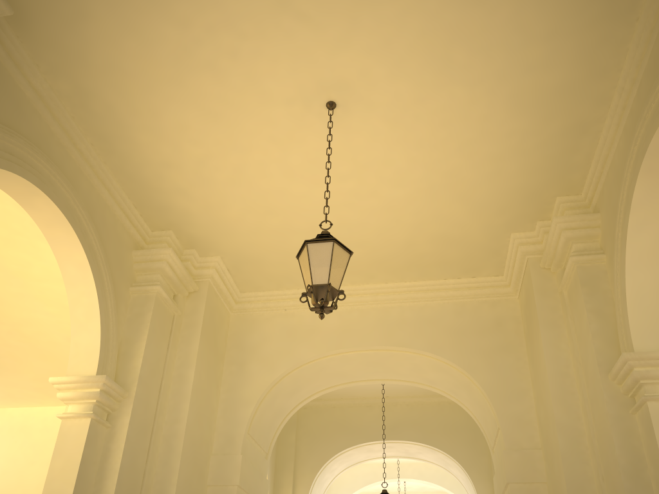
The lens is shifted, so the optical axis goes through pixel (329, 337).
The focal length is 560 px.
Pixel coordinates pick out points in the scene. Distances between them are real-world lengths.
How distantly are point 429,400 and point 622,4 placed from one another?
8.84m

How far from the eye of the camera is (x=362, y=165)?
652cm

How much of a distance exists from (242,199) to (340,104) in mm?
1882

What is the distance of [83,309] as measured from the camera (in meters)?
6.48

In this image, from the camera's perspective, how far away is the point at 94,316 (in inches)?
255

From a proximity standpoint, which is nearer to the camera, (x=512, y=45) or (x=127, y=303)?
(x=512, y=45)

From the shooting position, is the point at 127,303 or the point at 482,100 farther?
the point at 127,303

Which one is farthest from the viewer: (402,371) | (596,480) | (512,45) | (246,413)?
(402,371)

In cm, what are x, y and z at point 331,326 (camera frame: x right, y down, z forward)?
(2, -16, 869)

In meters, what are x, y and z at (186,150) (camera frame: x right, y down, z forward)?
(-1.63, -2.12, 6.40)

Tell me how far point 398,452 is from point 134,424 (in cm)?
772

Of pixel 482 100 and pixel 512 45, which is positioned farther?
pixel 482 100

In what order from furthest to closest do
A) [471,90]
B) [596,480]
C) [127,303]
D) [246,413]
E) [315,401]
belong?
[315,401], [246,413], [127,303], [596,480], [471,90]

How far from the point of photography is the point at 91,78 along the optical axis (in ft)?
18.4

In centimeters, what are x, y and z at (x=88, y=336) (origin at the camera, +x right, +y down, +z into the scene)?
(-277, 0, 648)

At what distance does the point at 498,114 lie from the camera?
19.1 ft

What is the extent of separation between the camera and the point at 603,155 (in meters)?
6.14

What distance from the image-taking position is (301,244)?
309 inches

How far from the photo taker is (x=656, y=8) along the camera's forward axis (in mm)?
4701

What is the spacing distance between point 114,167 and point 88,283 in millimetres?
1436

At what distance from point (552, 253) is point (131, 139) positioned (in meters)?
5.17

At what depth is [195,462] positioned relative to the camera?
7.44 m

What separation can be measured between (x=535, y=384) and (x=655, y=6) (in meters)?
4.39
